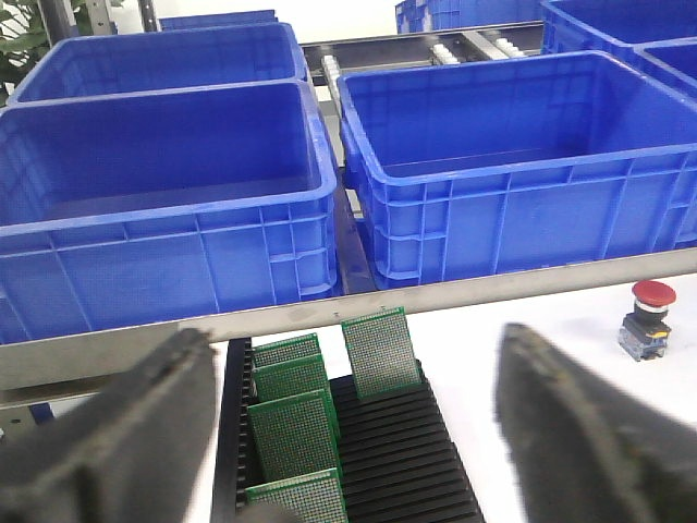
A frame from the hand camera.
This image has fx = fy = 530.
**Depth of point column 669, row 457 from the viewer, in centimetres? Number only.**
7

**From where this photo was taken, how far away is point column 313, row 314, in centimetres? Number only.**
63

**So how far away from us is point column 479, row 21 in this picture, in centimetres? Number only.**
175

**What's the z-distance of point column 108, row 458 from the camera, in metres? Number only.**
0.07

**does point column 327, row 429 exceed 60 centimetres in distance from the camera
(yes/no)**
No.

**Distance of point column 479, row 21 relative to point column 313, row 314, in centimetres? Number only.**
145

